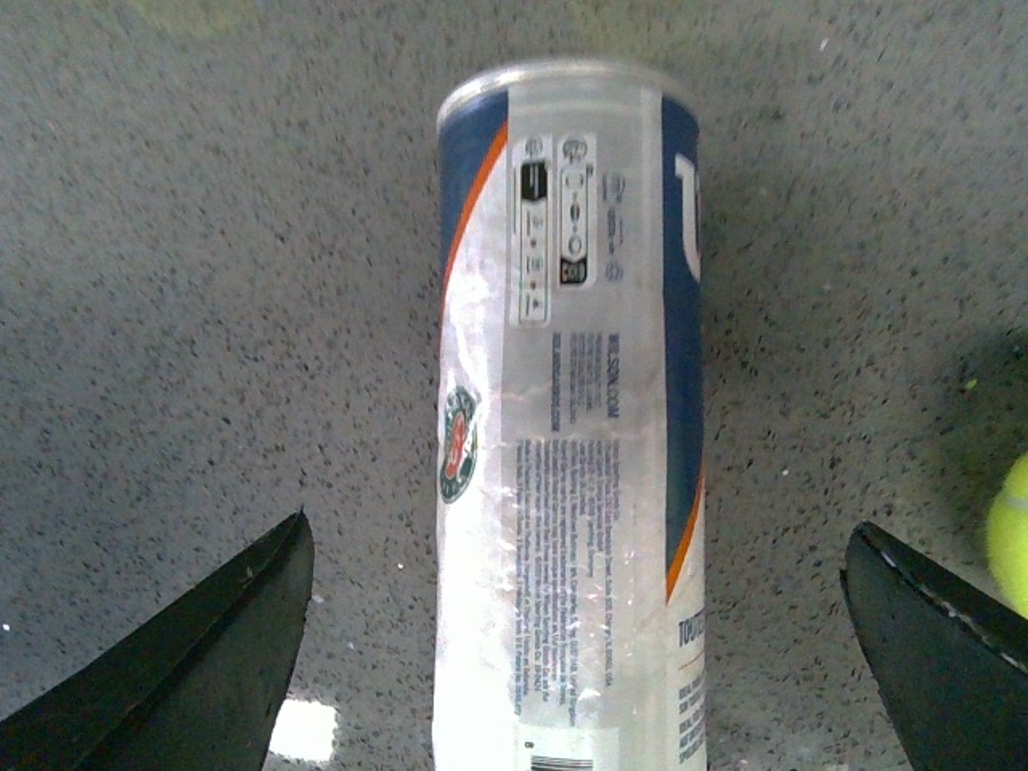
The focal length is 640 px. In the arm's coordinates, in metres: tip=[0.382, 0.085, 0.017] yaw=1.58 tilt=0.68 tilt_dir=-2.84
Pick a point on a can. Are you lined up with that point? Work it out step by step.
Can: pixel (562, 436)
Spot straight below the gripper: (595, 515)
Gap right in the picture: about -0.008 m
Gap up in the picture: about 0.018 m
Picture right, in the arm's axes = (cos(yaw), sin(yaw)) = (cos(1.58), sin(1.58)) = (-0.009, 1.000)
Picture up, in the arm's axes = (-sin(yaw), cos(yaw)) = (-1.000, -0.009)
Move = gap right * picture right + gap up * picture up = -0.008 * (-0.009, 1.000) + 0.018 * (-1.000, -0.009) = (-0.018, -0.008) m
New position = tip + move = (0.382, 0.085) + (-0.018, -0.008) = (0.364, 0.077) m
Distance to move = sqrt((-0.018)^2 + (-0.008)^2) = 0.01970 m
Lined up (within 0.02 m)? 0.01970 < 0.02, so yes
